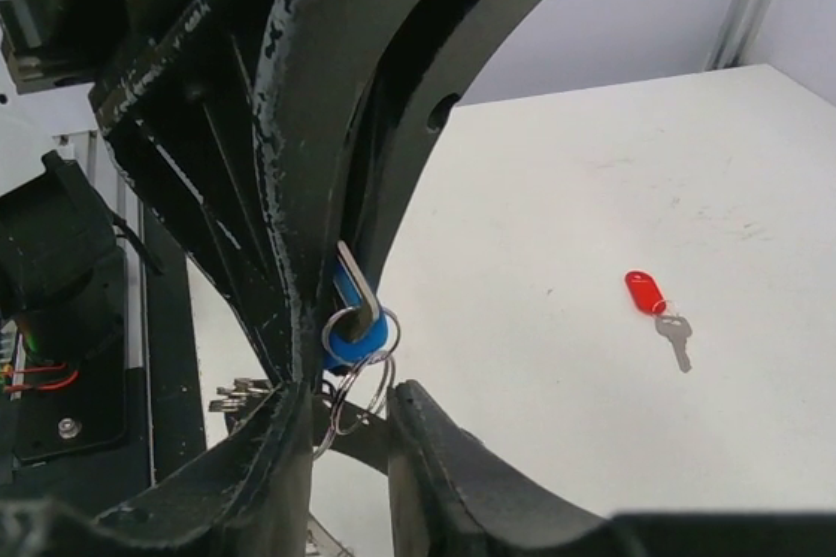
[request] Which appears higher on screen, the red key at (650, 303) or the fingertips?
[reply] The red key at (650, 303)
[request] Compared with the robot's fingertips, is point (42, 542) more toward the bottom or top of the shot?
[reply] Bottom
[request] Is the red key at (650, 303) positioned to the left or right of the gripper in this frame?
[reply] Right
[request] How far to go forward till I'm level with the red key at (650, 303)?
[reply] 23.6 cm
